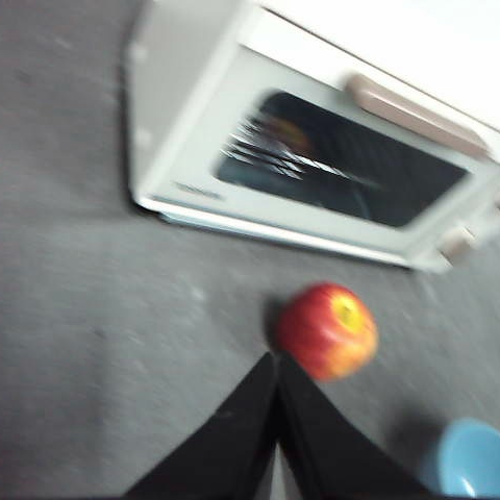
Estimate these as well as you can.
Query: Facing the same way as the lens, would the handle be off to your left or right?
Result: Right
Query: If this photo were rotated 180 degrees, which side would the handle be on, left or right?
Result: Left
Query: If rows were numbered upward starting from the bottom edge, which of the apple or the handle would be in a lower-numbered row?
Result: The apple
